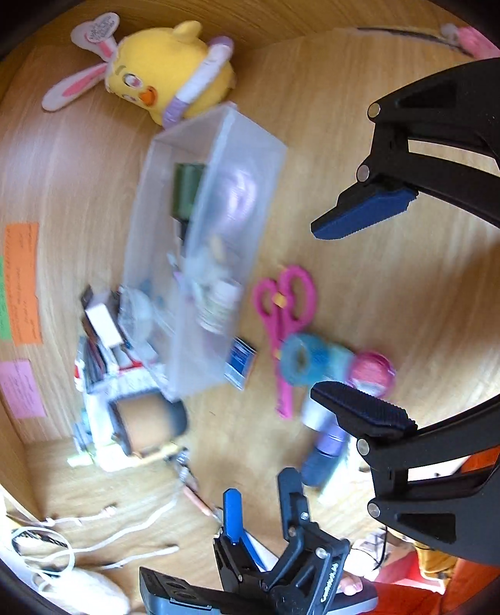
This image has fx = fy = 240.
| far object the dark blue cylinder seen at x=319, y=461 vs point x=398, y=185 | dark blue cylinder seen at x=319, y=461 |
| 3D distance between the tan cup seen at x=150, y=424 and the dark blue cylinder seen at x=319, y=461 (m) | 0.248 |
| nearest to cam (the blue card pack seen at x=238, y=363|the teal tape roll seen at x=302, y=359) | teal tape roll |
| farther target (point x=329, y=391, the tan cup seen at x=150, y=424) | tan cup seen at x=150, y=424 |
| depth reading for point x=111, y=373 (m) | 0.312 |
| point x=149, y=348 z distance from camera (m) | 0.261 |
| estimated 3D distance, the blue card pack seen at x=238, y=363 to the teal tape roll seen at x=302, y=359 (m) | 0.089 |
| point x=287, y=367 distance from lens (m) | 0.176 |
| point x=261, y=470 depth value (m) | 0.237 |
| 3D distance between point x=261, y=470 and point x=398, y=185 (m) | 0.293 |
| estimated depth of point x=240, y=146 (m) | 0.146 |
